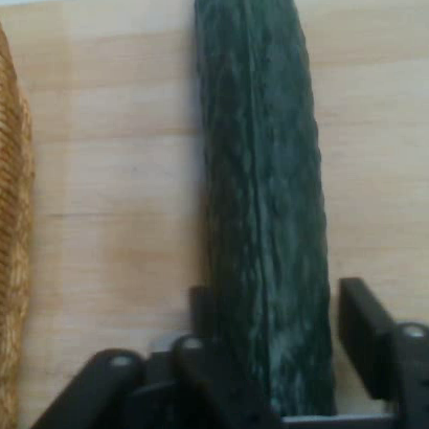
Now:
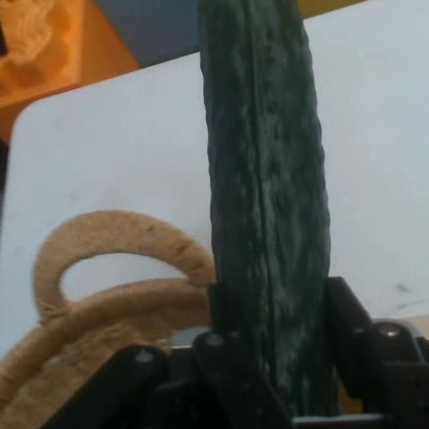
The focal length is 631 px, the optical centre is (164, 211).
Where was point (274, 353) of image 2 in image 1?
moved
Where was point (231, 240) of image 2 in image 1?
moved
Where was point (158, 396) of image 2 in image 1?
moved
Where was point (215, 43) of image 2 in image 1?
moved
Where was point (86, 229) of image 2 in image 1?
out of view
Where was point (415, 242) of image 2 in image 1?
out of view
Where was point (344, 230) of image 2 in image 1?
out of view
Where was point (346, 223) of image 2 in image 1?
out of view
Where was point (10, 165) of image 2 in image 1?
out of view
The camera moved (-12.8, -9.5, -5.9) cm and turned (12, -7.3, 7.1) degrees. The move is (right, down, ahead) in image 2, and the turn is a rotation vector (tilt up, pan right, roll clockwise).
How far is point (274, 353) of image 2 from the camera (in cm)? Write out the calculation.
In image 1: it moved, so can't triangulate
Depth by eye: about 15.9 cm
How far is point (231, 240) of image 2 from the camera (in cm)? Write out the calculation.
In image 1: it moved, so can't triangulate
Depth by eye: about 16.9 cm
